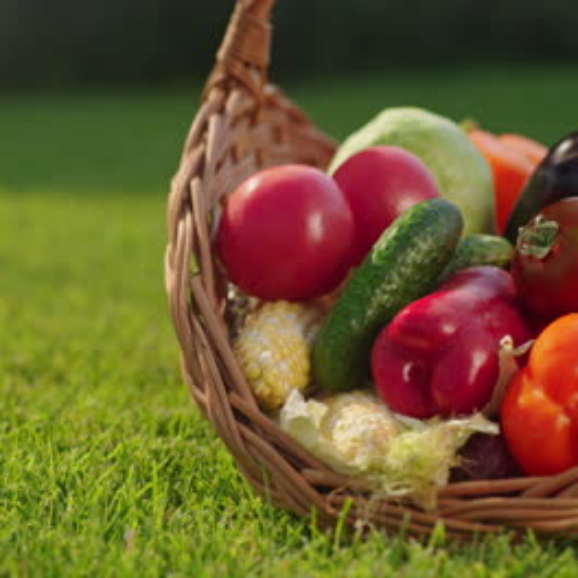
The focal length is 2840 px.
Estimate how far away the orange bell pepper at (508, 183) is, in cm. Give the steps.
Edges: (545, 146), (497, 230)
True size ≈ 5.6 cm
Apparent size = √((545 − 497)² + (230 − 146)²) = 97 px
Depth = focal length × true size / apparent size = 2840 × 5.6 / 97 = 164.0 cm
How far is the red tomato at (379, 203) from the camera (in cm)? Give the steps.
Edges: (356, 256), (438, 188)
True size ≈ 5.7 cm
Apparent size = √((438 − 356)² + (256 − 188)²) = 107 px
Depth = focal length × true size / apparent size = 2840 × 5.7 / 107 = 151.3 cm
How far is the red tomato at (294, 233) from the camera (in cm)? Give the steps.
Edges: (216, 236), (356, 236)
True size ≈ 7.3 cm
Apparent size = 356 − 216 = 140 px
Depth = focal length × true size / apparent size = 2840 × 7.3 / 140 = 148.1 cm
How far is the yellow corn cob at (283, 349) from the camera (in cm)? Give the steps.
Edges: (274, 301), (274, 410)
True size ≈ 5.6 cm
Apparent size = 410 − 301 = 109 px
Depth = focal length × true size / apparent size = 2840 × 5.6 / 109 = 145.9 cm
